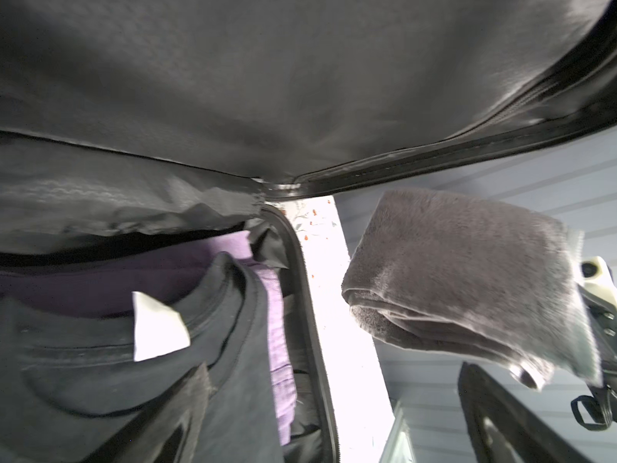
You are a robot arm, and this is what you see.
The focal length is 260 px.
- Would tapping the black garment at (56, 386) from the left move it closer to the middle of the image?
Options: yes | no
- yes
- If air were blown at the luggage at (150, 116) from the outside inward toward the photo's middle, which way would the luggage at (150, 116) be pushed, left or right?
Options: left | right
- right
